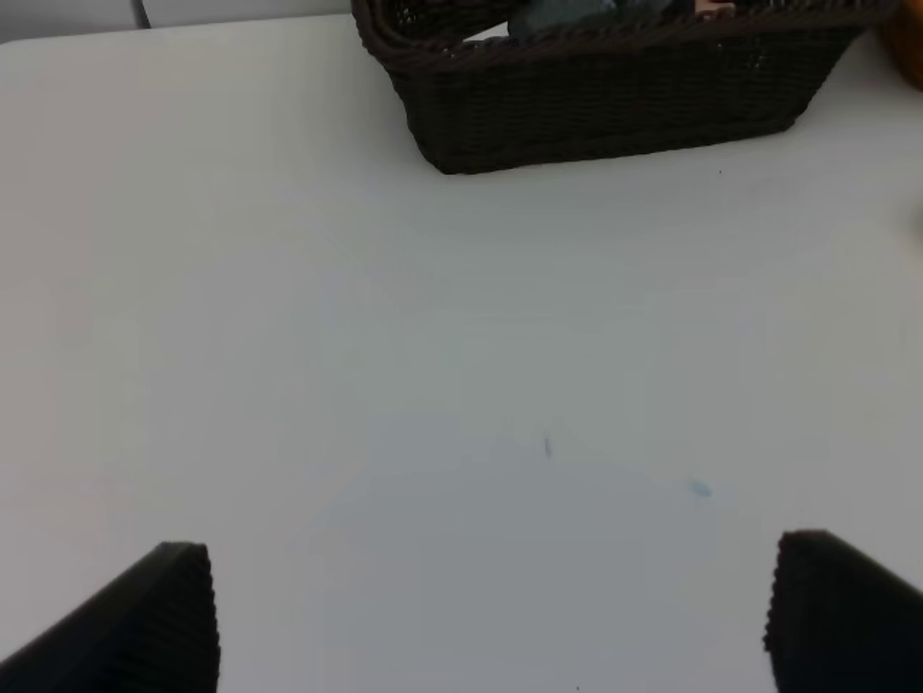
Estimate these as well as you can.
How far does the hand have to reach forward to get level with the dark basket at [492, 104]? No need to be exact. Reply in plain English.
Roughly 36 cm.
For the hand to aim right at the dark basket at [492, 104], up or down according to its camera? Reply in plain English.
Move up in the image.
